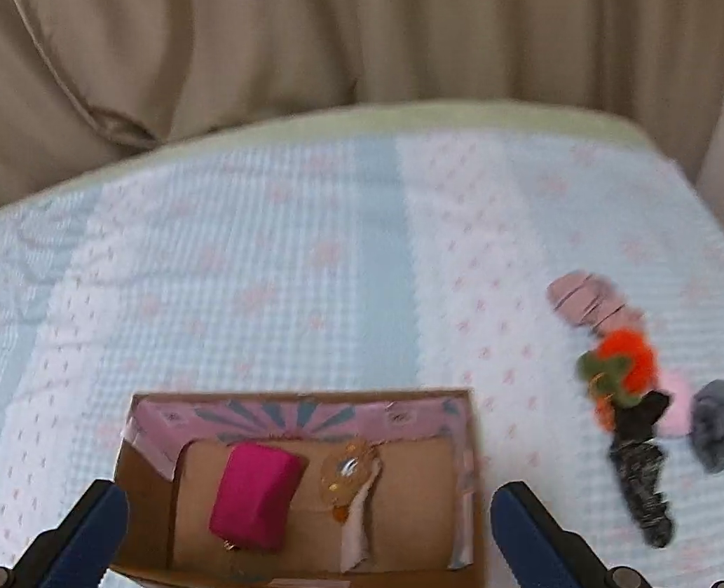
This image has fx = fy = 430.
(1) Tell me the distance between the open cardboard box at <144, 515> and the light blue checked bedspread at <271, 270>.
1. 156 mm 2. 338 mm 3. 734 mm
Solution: 2
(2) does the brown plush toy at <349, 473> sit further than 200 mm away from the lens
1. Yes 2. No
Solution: 1
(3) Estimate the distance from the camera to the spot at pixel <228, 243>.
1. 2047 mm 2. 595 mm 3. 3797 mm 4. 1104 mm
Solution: 2
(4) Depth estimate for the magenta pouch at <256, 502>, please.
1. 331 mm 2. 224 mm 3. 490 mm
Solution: 1
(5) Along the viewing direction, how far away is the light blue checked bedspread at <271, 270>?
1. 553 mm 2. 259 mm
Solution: 1
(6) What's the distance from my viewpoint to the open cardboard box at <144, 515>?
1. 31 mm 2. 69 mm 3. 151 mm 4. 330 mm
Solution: 4
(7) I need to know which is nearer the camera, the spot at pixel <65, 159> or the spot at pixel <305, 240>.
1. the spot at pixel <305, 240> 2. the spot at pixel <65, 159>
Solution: 1
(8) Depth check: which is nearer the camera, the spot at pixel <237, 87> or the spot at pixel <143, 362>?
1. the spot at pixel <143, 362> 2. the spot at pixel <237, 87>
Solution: 1
